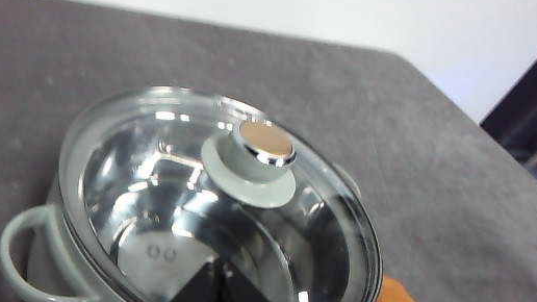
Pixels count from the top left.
Current distance from fingertips to the lid at pixel (180,178), in mm? A rough figure will do. Just the number.
Answer: 299
